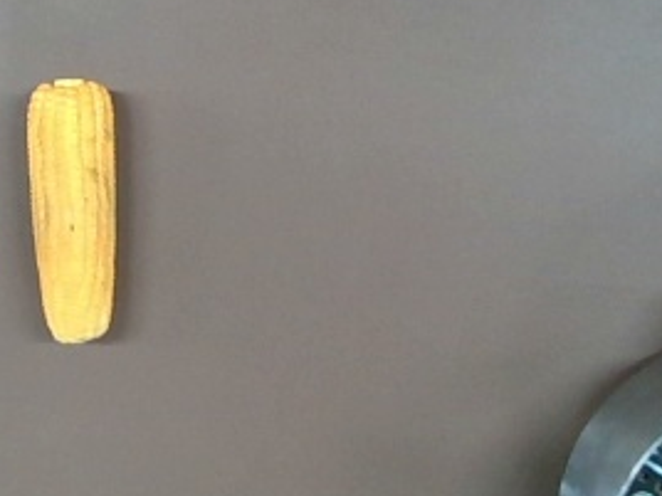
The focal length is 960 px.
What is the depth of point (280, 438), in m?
0.609
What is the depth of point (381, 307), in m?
0.596
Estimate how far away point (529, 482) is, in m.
0.607
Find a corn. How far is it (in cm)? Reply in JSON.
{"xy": [72, 149], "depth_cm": 54.7}
